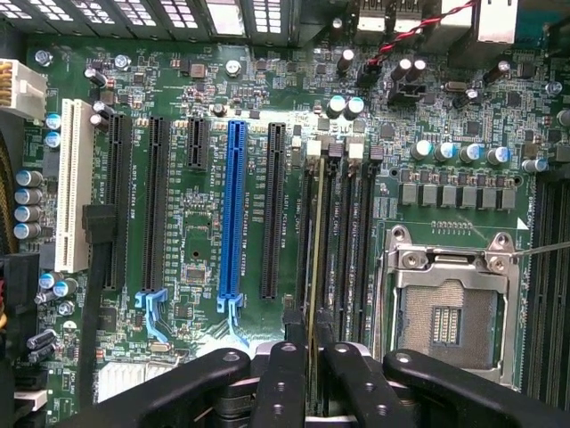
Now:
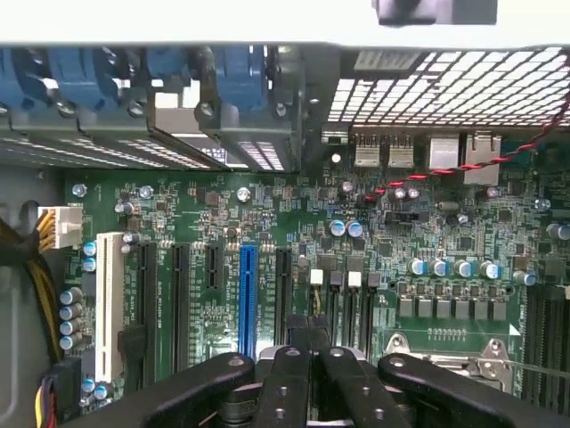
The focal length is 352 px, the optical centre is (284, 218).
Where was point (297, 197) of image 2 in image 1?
[292, 73]
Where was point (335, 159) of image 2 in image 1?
[336, 24]
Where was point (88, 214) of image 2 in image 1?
[53, 87]
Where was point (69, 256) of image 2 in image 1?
[30, 135]
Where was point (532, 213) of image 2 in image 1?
[542, 98]
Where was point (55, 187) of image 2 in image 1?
[15, 52]
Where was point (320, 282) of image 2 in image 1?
[317, 154]
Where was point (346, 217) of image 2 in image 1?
[346, 95]
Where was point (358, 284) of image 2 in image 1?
[360, 158]
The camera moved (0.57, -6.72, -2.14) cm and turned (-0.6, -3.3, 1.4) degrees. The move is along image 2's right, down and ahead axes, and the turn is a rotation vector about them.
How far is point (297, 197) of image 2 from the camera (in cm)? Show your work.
Same point in image 1: (292, 73)
Lens distortion: small
Without the rotation = (292, 73) rotated by (0.6, 3.3, -1.4) degrees = (309, 68)
Shift in y = 68 − 197 = -129 px
Pixels from centre = 68 − 218 = -150 px
Depth = (focal length × move down − pixels from centre × move ahead) / shift = (352 × (-6.72) − (-150) × (-2.14)) / (-129) = (-2365.44 − 321) / (-129) = -2686.44 / (-129) = 20.8 cm
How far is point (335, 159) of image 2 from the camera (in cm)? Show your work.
Same point in image 1: (336, 24)
Lens distortion: small
Without the rotation = (336, 24) rotated by (0.6, 3.3, -1.4) degrees = (352, 16)
Shift in y = 16 − 159 = -143 px
Pixels from centre = 16 − 218 = -202 px
Depth = (focal length × move down − pixels from centre × move ahead) / shift = (352 × (-6.72) − (-202) × (-2.14)) / (-143) = (-2365.44 − 432.28) / (-143) = -2797.72 / (-143) = 19.6 cm
